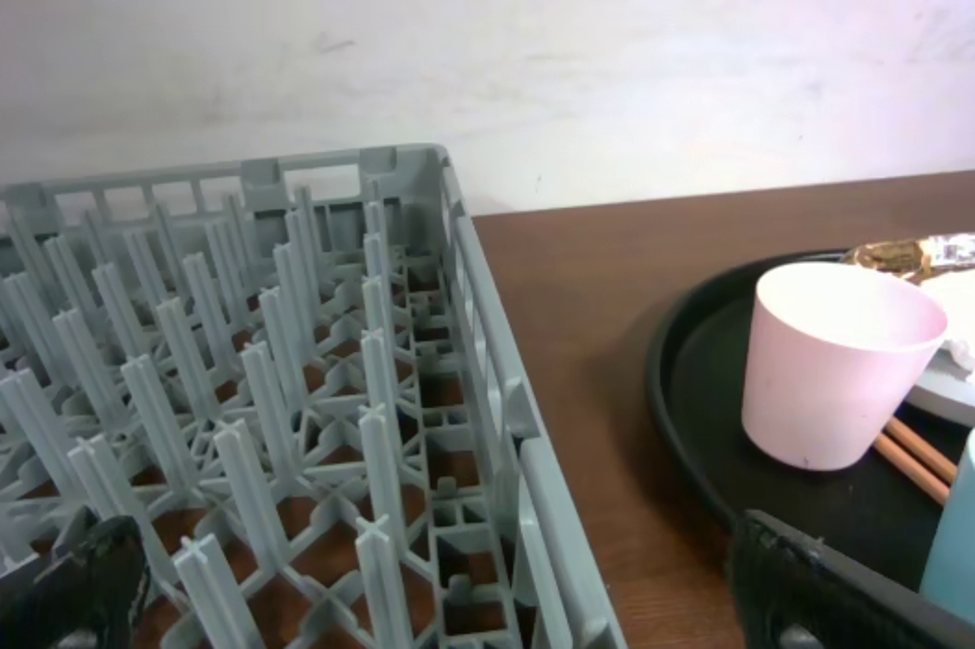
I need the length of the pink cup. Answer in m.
~0.101 m
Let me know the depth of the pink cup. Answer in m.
~0.297 m
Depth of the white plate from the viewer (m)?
~0.330 m
